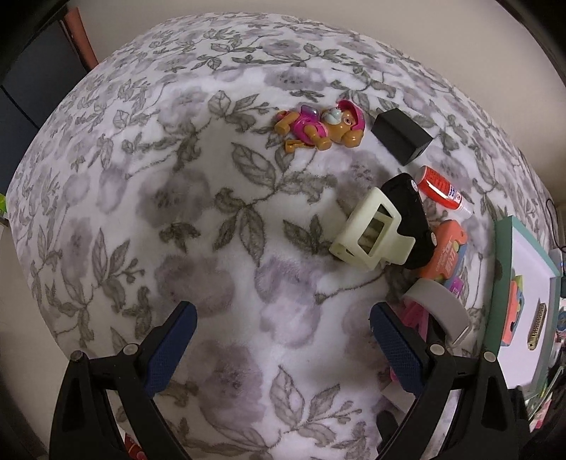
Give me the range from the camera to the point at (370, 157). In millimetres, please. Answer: 182
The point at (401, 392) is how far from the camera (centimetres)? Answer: 11.9
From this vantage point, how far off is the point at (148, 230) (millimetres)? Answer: 158
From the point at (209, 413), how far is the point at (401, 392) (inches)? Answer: 5.9
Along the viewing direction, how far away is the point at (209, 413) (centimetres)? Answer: 12.4
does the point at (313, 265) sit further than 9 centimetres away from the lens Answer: yes
